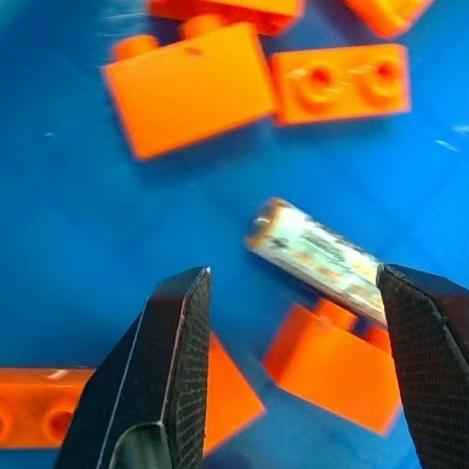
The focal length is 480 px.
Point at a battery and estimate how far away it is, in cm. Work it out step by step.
Location: (318, 262)
Endpoints: (311, 286), (341, 236)
Apparent span = sqrt((341 - 311)**2 + (286 - 236)**2) = 58 px
Physical span ~ 1.4 cm
Distance = focal length * physical span / apparent span = 480 * 1.4 / 58 = 11.6 cm
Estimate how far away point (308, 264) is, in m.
0.113
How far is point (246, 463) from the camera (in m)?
0.124
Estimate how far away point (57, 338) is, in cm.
10.8
